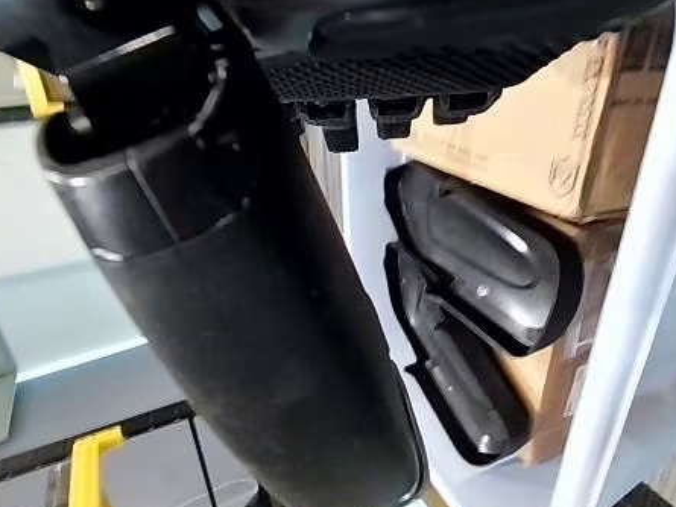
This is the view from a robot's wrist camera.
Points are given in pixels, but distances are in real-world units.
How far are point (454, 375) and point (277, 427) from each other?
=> 20 inches
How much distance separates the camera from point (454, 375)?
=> 21 inches
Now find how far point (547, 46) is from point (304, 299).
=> 2 inches
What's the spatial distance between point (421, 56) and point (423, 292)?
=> 20 inches
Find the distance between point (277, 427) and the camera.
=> 3 inches
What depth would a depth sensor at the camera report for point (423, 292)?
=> 22 inches
